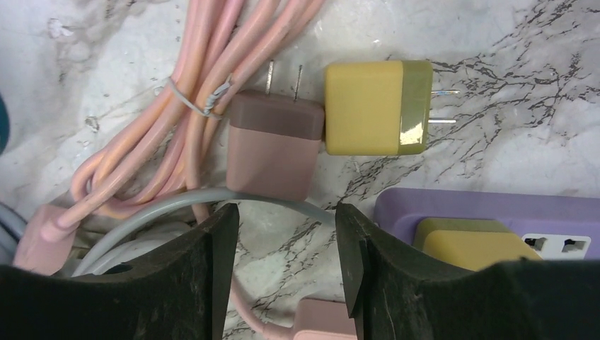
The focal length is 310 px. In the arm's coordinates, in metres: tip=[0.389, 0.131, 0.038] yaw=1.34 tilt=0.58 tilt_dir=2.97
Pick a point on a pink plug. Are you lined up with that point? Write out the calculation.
Pink plug: pixel (47, 241)
Going straight down, the gripper lands at: (288, 206)
Error right in the image ≈ -0.116 m
Error up in the image ≈ -0.013 m
Image right, in the arm's axes = (cos(yaw), sin(yaw)) = (cos(1.34), sin(1.34)) = (0.229, 0.973)
Image up, in the arm's axes = (-sin(yaw), cos(yaw)) = (-0.973, 0.229)
Move = error right * image right + error up * image up = -0.116 * (0.229, 0.973) + (-0.013) * (-0.973, 0.229) = (-0.014, -0.116) m
Goal = tip + move = (0.389, 0.131) + (-0.014, -0.116) = (0.375, 0.015) m
Distance to move = sqrt((-0.014)^2 + (-0.116)^2) = 0.117 m
Lined up (within 0.02 m)? 0.117 >= 0.02, so no
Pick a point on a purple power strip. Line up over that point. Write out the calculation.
Purple power strip: pixel (555, 215)
Going straight down, the gripper lands at: (288, 206)
Error right in the image ≈ 0.131 m
Error up in the image ≈ -0.003 m
Image right, in the arm's axes = (cos(yaw), sin(yaw)) = (cos(1.34), sin(1.34)) = (0.229, 0.973)
Image up, in the arm's axes = (-sin(yaw), cos(yaw)) = (-0.973, 0.229)
Move = error right * image right + error up * image up = 0.131 * (0.229, 0.973) + (-0.003) * (-0.973, 0.229) = (0.033, 0.127) m
Goal = tip + move = (0.389, 0.131) + (0.033, 0.127) = (0.422, 0.258) m
Distance to move = sqrt(0.033^2 + 0.127^2) = 0.131 m
Already lined up (within 0.02 m)? 0.131 >= 0.02, so no
